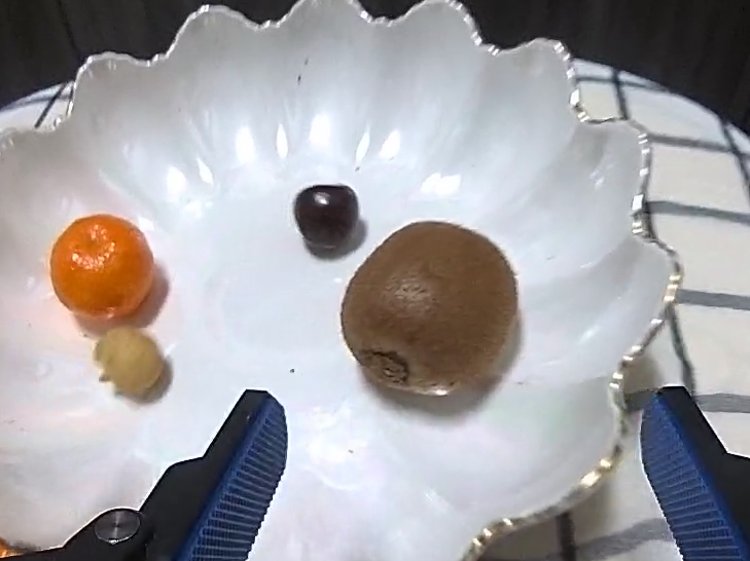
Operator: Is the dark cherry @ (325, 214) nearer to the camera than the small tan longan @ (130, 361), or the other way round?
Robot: The small tan longan sits closer.
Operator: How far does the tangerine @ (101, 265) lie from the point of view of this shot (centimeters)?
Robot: The camera is 22.6 cm from the tangerine @ (101, 265).
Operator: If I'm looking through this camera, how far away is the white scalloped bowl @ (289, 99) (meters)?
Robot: The depth is 0.317 m.
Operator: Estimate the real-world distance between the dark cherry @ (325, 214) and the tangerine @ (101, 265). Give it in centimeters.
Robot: About 9.7 cm, straight-line.
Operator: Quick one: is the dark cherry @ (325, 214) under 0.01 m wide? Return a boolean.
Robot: False
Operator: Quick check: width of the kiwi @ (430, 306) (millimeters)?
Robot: Something like 60 mm.
